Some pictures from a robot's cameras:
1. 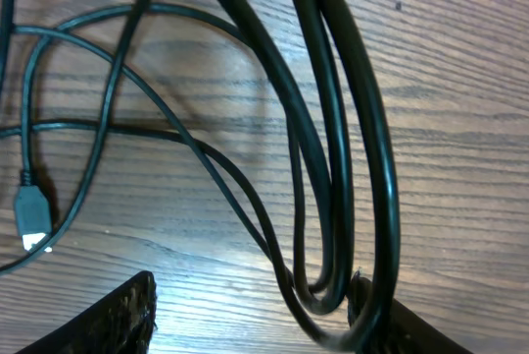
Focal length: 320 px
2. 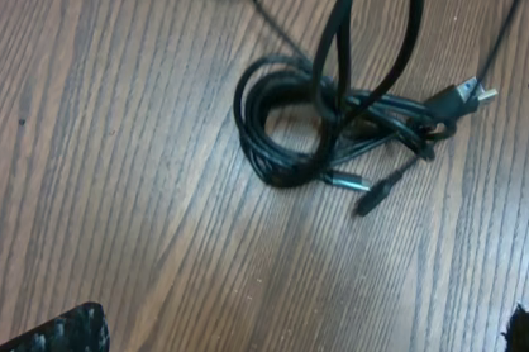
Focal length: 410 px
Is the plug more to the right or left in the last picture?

right

